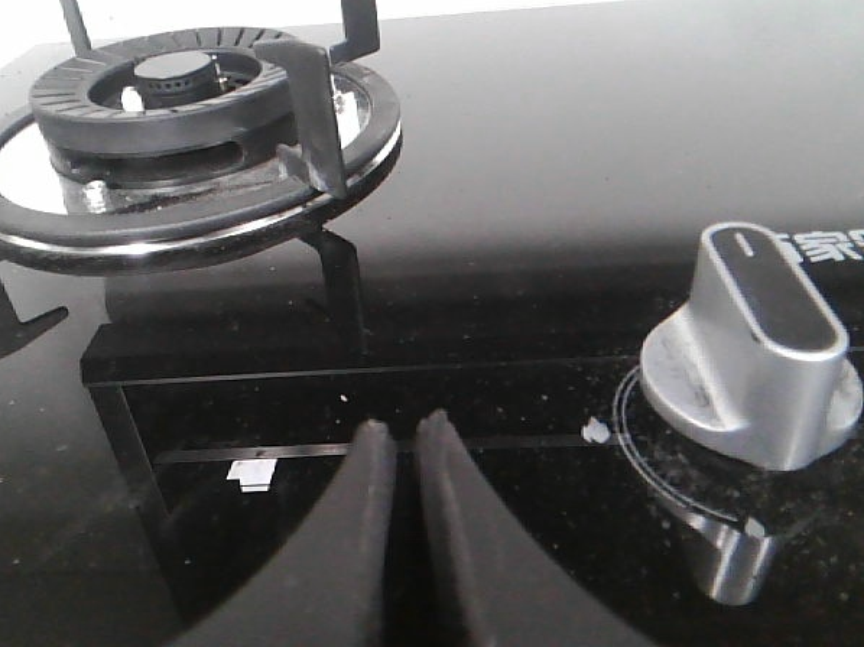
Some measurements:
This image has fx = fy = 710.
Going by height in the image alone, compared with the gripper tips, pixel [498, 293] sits higher.
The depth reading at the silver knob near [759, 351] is 5 in.
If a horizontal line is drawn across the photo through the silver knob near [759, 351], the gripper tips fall below it.
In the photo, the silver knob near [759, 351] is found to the right of the gripper.
